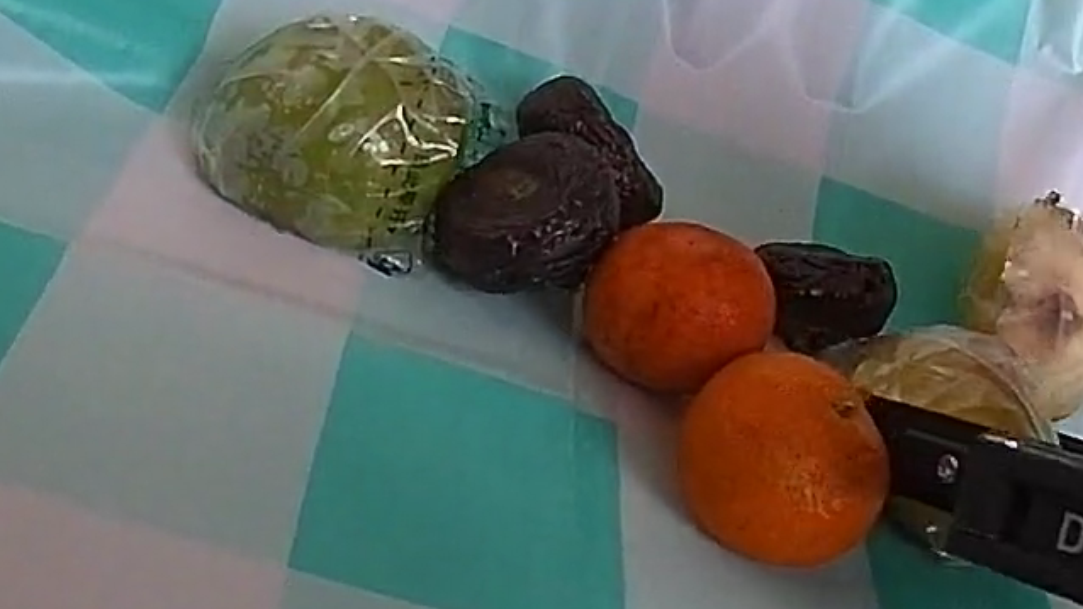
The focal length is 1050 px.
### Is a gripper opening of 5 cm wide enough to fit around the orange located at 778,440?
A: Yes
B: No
A: Yes

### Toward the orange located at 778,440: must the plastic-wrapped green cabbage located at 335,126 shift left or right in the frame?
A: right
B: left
A: right

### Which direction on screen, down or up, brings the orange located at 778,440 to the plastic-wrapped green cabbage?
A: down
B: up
B: up

